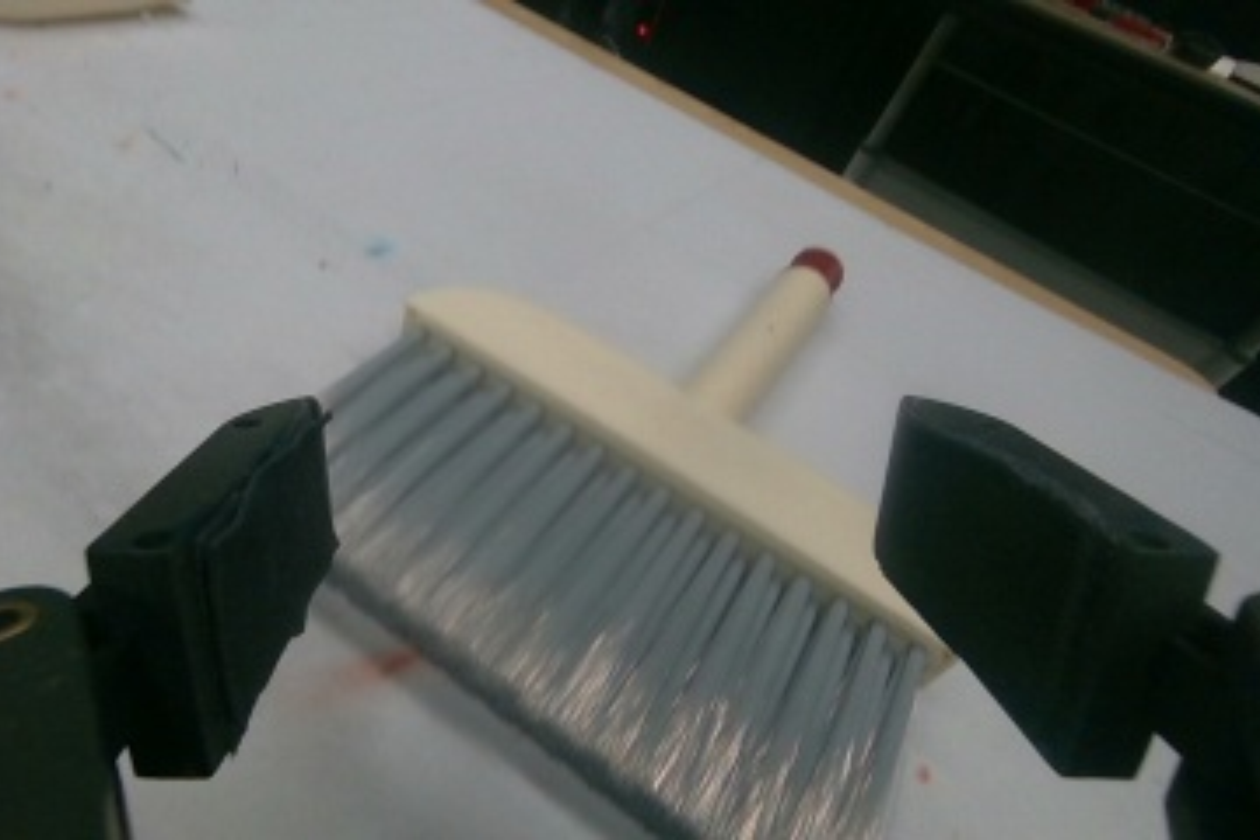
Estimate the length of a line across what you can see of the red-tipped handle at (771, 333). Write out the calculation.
Real size: about 2.2 cm
Endpoints: (745, 312), (797, 354)
Size in the image = sqrt((797 - 745)^2 + (354 - 312)^2) = 67 px
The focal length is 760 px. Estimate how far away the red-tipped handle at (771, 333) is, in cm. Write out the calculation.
Depth = focal length * real size / size in the image = 760 * 2.2 / 67 = 25.0 cm
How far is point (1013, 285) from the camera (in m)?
0.459
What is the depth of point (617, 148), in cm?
38.1
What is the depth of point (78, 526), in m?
0.153
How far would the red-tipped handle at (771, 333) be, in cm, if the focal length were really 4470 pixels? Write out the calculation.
Depth = focal length * real size / size in the image = 4470 * 2.2 / 67 = 146.8 cm
